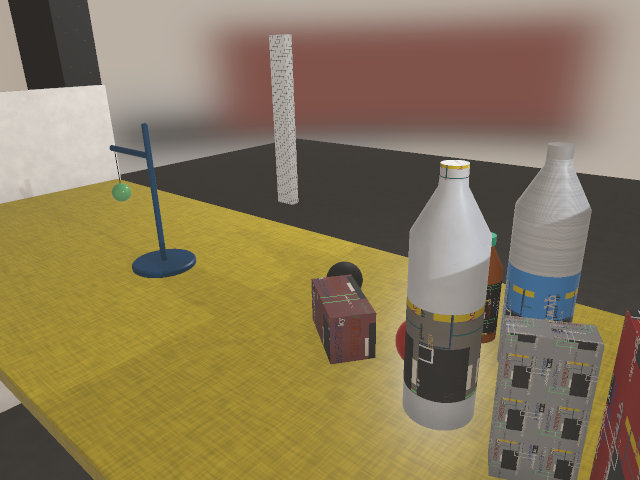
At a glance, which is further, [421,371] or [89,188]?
[89,188]

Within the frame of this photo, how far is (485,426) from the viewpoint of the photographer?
1.956ft

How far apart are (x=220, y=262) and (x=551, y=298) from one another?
2.232 ft

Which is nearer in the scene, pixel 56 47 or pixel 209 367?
pixel 209 367

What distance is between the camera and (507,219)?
11.328 ft

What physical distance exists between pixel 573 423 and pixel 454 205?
0.780 ft

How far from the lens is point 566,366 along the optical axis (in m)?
0.460

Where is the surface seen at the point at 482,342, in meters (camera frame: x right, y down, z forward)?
(0.248, 0.156, 0.762)

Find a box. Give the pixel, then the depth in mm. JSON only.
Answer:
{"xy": [543, 398], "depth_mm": 478}

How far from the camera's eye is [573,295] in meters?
0.635

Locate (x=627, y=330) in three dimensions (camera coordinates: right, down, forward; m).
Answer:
(0.265, 0.078, 0.431)

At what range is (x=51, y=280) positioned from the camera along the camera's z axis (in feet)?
3.335

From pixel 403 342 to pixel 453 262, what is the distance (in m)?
0.210

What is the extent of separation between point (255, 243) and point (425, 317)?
0.693 m

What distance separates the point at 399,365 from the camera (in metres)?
0.715

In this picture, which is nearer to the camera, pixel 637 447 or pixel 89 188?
pixel 637 447

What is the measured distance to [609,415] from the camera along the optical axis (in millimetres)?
460

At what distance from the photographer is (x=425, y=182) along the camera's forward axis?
445.2 centimetres
